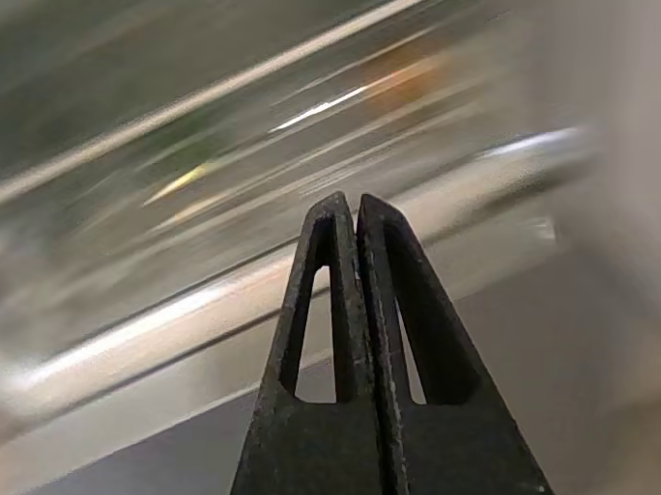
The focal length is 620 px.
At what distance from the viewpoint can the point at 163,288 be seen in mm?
530

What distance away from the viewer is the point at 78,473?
1.678 feet

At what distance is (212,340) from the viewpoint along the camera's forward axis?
21.52 inches

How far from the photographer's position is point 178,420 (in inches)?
20.18

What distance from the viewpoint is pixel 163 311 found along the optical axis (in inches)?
20.79

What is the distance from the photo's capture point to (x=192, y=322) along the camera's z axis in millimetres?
534

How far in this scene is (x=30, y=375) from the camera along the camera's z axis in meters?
0.524

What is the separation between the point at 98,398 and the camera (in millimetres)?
543

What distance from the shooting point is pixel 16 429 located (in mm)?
543
